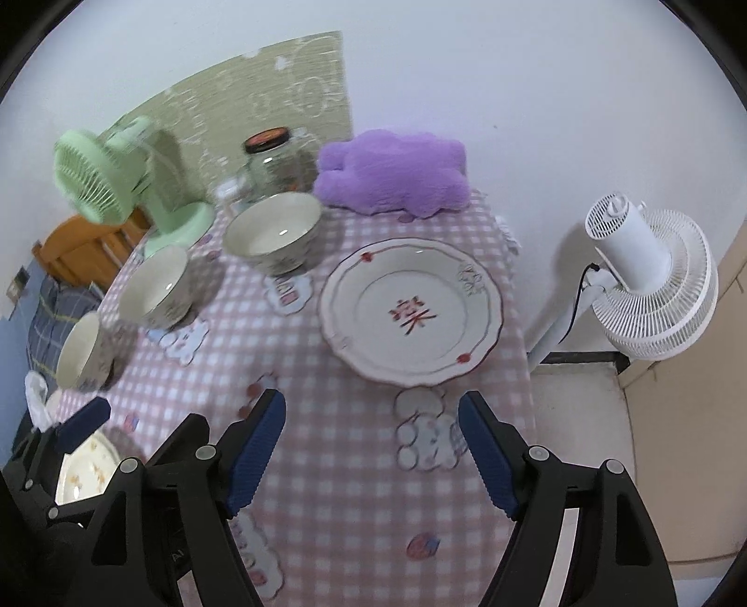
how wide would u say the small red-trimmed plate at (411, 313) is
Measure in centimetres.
roughly 17.4 centimetres
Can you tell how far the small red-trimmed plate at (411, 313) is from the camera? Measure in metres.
roughly 0.295 metres
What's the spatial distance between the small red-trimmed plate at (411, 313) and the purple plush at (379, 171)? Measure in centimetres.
roughly 20.6 centimetres
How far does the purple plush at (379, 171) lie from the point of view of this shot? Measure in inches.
roughly 14.0 inches
